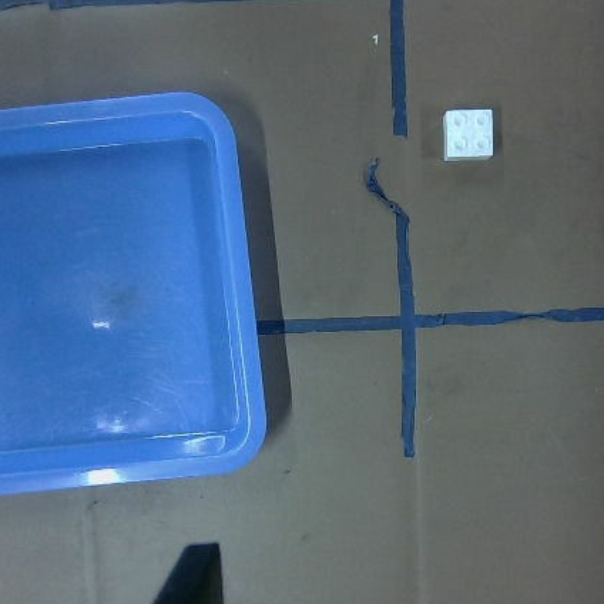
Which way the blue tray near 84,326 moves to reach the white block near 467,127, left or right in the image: right.
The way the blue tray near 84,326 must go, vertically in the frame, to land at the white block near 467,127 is up.
